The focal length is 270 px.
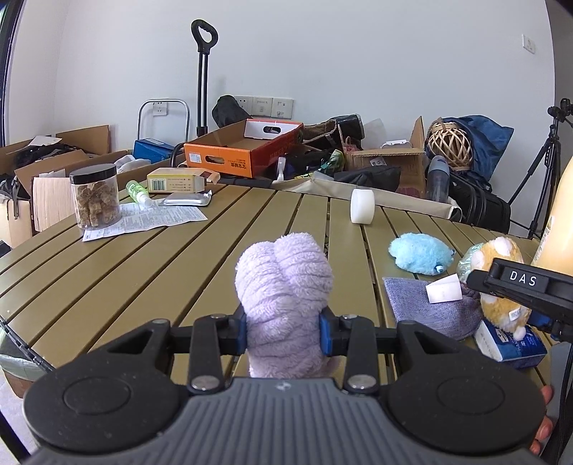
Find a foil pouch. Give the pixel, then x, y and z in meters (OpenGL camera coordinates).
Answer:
[186,199], at (-0.185, 0.073, -0.474)

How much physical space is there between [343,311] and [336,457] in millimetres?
217

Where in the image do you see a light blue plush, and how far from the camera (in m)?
(421, 254), 0.305 m

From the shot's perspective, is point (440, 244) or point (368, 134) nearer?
point (440, 244)

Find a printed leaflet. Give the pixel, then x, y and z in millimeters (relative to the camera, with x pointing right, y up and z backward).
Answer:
[143, 218], at (-237, 34, -402)

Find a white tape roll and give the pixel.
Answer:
(362, 206)

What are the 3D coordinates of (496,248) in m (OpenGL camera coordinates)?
(0.208, -0.009, -0.203)

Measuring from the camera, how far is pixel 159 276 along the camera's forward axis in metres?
0.269

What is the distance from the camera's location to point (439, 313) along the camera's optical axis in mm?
229

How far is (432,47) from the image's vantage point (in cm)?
80.8

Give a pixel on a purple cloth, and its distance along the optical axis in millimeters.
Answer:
[430,307], 242 millimeters

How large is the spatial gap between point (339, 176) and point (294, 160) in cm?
15.7

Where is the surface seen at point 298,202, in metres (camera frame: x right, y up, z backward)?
(0.026, 0.074, -0.549)

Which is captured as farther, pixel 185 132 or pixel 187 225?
pixel 185 132

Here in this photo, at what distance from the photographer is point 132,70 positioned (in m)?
1.011

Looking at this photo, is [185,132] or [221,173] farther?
[185,132]

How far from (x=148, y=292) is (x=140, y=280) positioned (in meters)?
0.026

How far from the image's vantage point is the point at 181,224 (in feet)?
1.300

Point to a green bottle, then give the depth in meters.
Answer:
(138, 191), 0.456 meters

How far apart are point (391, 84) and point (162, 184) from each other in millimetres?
969

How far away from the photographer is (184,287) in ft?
0.850

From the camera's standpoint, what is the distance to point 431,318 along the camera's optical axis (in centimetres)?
22.6

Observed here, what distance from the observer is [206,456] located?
3.6cm
